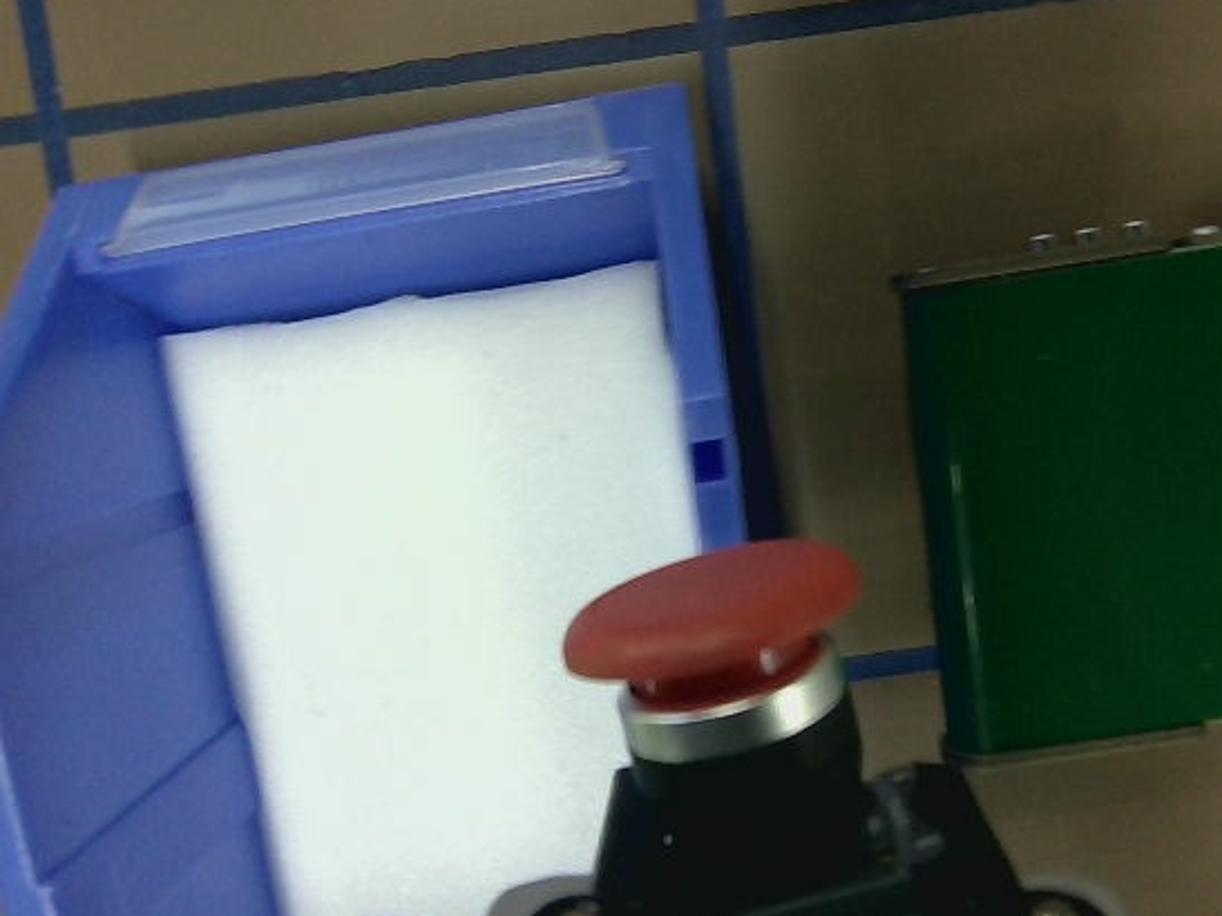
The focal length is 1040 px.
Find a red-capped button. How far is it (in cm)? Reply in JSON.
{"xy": [718, 626], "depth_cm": 14.0}
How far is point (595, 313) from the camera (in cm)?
35.4
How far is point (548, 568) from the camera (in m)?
0.37
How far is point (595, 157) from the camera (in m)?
0.32
